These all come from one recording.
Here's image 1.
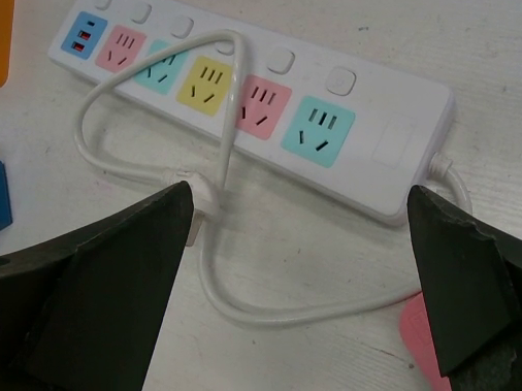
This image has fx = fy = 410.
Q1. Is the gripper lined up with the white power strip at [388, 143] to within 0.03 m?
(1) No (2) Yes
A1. (1)

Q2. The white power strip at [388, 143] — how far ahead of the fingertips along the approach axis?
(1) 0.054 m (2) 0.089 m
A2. (1)

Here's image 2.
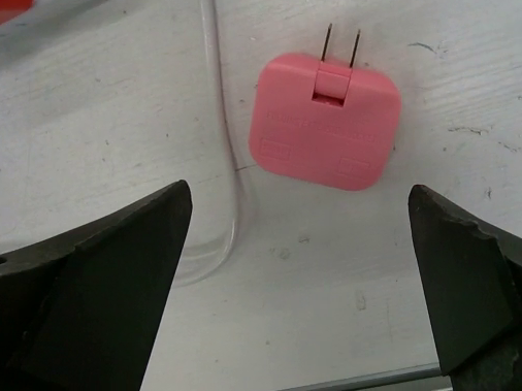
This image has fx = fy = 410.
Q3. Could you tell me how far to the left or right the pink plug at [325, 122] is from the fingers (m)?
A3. 0.010 m to the right

